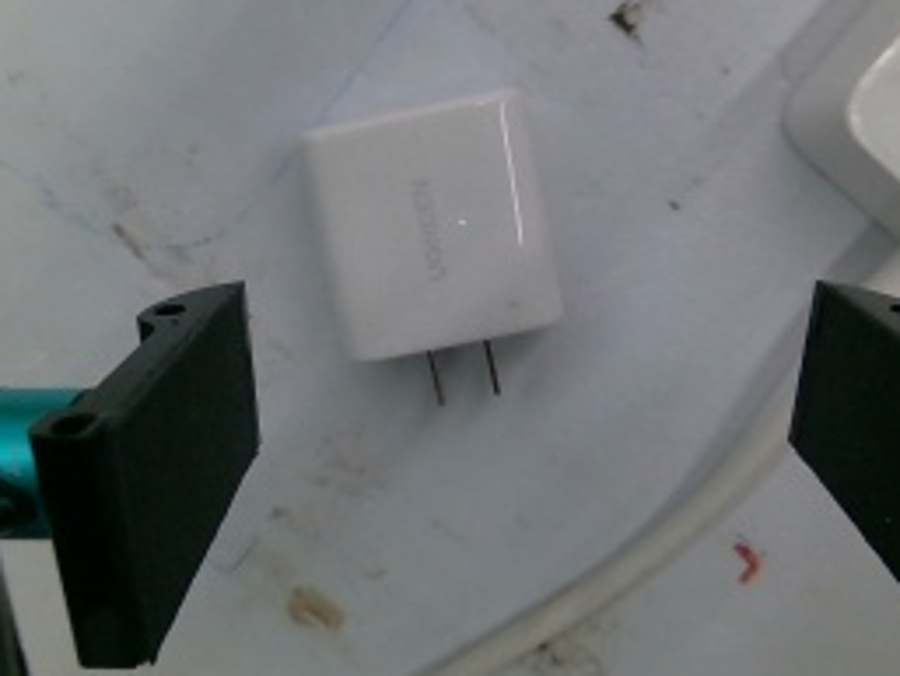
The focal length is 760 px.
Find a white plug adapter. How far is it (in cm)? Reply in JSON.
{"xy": [425, 190], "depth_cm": 15.9}
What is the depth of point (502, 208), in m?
0.159
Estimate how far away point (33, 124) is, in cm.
17.6
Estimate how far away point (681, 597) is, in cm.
19.5
